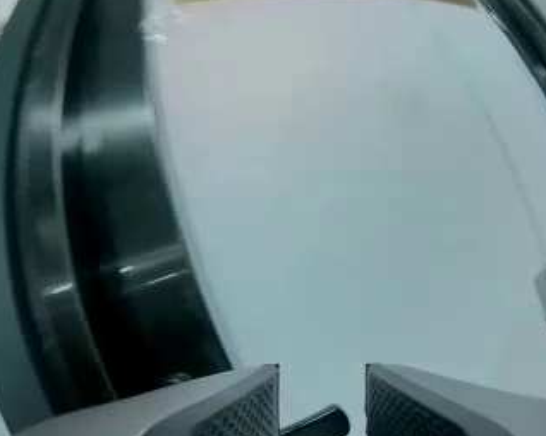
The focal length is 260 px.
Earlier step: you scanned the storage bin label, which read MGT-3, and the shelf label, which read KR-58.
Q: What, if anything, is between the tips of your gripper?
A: The end of a dark, rod-like object
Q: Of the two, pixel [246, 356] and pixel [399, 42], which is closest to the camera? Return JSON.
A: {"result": "pixel [246, 356]"}
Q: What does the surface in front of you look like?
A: It is a smooth, plain, pale white surface with a slight bluish tint.
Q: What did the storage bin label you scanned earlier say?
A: The storage bin label said MGT-3.
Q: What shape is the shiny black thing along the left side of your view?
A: It is a long, gently curved band.
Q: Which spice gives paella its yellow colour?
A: Saffron
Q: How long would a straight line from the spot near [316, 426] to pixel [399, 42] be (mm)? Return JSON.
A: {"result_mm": 467}
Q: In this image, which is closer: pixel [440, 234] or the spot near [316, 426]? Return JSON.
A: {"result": "spot near [316, 426]"}
